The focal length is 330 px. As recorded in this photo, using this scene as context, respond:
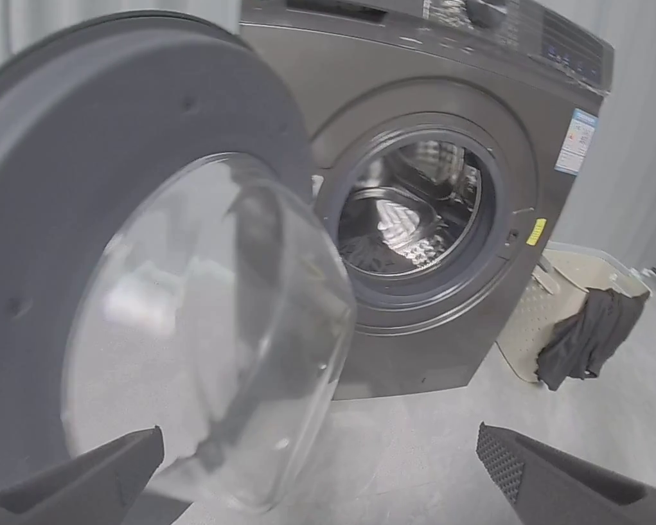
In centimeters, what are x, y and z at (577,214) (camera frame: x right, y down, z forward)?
(116.7, -22.4, 135.3)

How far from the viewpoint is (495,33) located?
364 mm

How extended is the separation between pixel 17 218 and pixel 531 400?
1.098 meters

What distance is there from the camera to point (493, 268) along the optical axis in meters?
0.611

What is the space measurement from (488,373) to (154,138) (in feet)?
3.356

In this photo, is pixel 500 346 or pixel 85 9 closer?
pixel 85 9

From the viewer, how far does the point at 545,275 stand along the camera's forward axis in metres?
0.807

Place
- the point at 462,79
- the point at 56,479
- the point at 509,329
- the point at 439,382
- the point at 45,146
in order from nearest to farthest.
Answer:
the point at 56,479, the point at 45,146, the point at 462,79, the point at 439,382, the point at 509,329

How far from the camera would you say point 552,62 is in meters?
0.393

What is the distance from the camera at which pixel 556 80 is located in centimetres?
41.4

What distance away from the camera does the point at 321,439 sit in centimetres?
67.9

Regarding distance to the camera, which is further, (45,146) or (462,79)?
(462,79)

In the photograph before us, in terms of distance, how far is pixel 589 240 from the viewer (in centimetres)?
143.0

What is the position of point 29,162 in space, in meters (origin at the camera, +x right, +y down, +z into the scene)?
(-0.105, -0.036, 0.090)

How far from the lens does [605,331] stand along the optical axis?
0.720 meters

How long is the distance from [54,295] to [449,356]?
75.5cm

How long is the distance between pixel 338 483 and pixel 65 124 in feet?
2.323

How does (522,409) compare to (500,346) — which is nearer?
(522,409)

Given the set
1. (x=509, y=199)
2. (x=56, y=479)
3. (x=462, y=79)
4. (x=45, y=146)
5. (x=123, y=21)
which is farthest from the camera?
(x=509, y=199)

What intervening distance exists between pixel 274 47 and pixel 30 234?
352 mm

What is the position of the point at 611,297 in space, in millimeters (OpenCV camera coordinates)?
(738, 91, 714)

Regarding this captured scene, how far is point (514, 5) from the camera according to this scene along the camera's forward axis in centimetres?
35.3

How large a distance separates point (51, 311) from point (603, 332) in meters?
1.047
